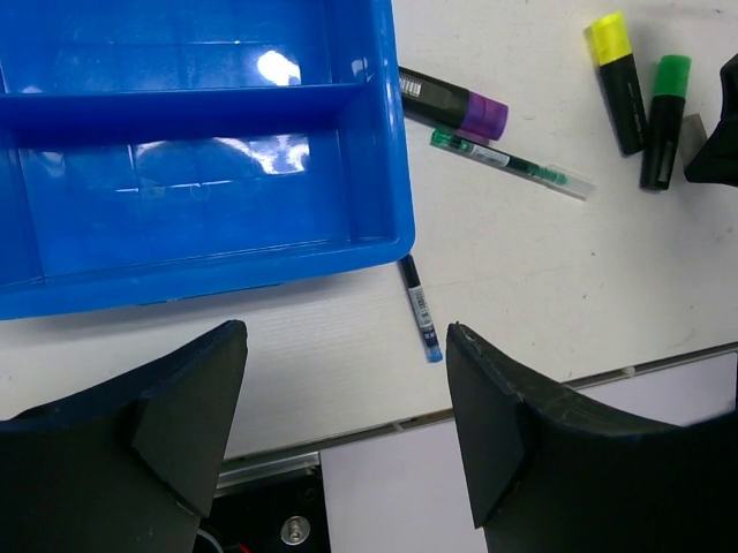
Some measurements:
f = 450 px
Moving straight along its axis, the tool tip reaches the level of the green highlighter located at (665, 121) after 244mm.
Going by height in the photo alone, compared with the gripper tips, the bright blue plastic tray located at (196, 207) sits higher.
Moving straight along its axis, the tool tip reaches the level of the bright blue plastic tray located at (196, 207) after 122mm.
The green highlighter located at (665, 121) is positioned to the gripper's right.
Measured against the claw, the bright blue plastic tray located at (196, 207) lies left.
